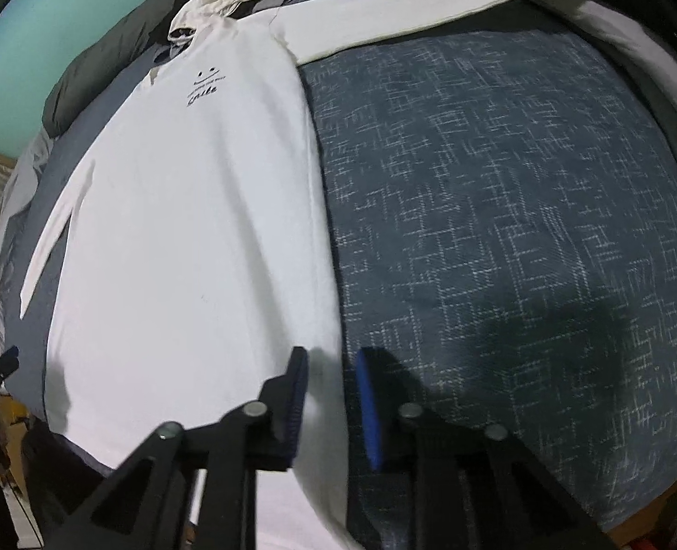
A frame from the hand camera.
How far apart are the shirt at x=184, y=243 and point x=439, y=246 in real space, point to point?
17.3 cm
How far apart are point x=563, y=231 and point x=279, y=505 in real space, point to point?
18.9 cm
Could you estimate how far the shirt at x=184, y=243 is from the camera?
18.8 cm
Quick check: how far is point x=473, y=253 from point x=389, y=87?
13.8 cm
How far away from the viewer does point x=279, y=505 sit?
10.4 cm
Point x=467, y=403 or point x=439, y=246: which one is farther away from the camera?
point x=439, y=246
